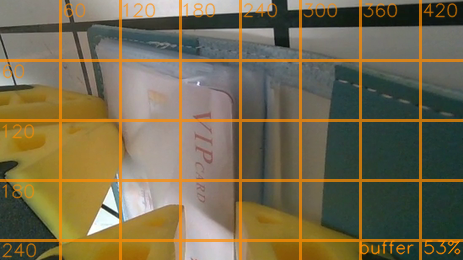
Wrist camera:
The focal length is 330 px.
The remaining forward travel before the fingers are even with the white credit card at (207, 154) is 0.6 centimeters.
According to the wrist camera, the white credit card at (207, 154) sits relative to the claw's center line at 1.9 centimeters up.
